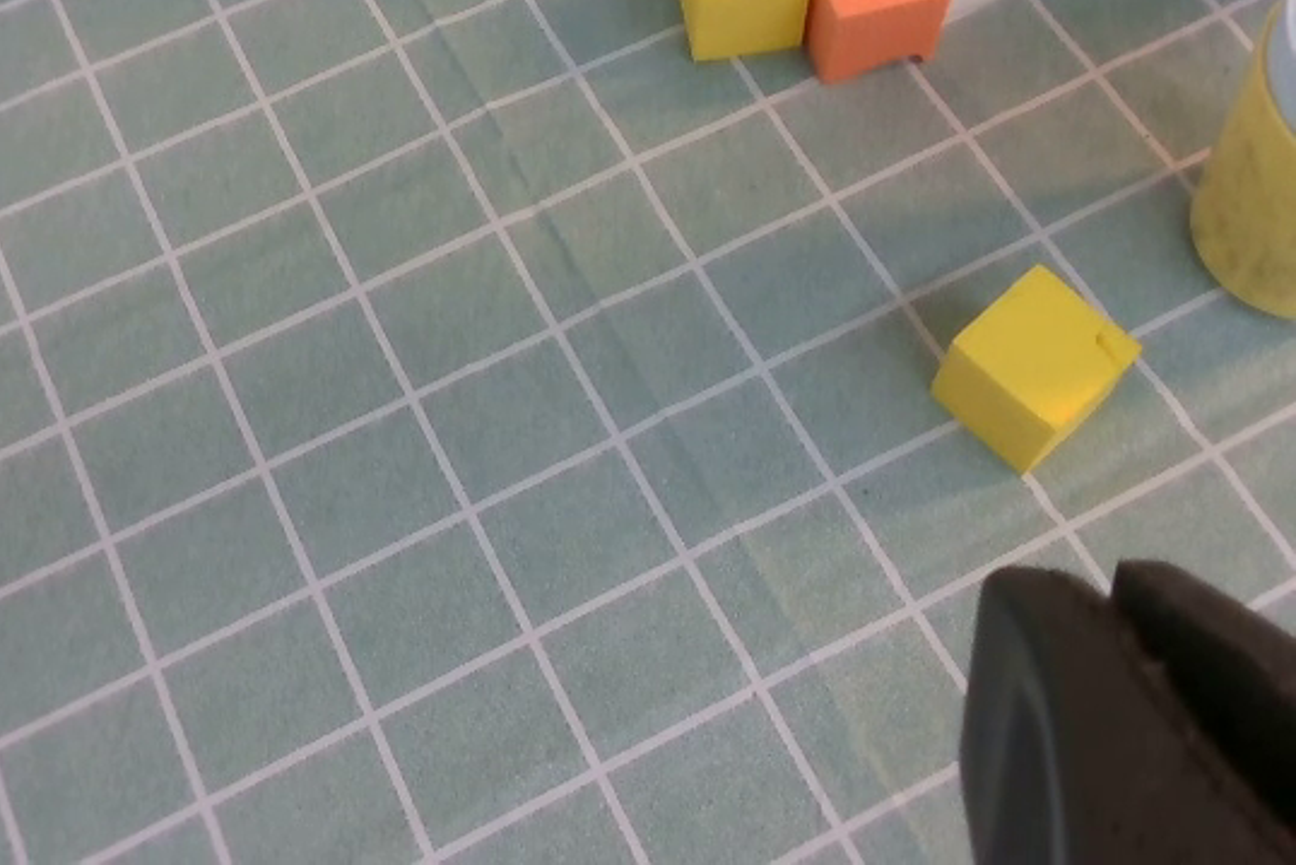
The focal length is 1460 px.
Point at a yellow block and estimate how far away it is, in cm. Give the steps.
Location: (1032, 369)
Edges: (970, 430), (1091, 309)
Size in pixels = √((1091 − 970)² + (430 − 309)²) = 171 px
Real size ≈ 4.6 cm
Depth = focal length × real size / size in pixels = 1460 × 4.6 / 171 = 39.3 cm
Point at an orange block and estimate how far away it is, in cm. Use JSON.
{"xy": [880, 3], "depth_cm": 43.3}
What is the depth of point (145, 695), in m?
0.391
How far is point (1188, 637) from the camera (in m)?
0.100
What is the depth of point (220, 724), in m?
0.387
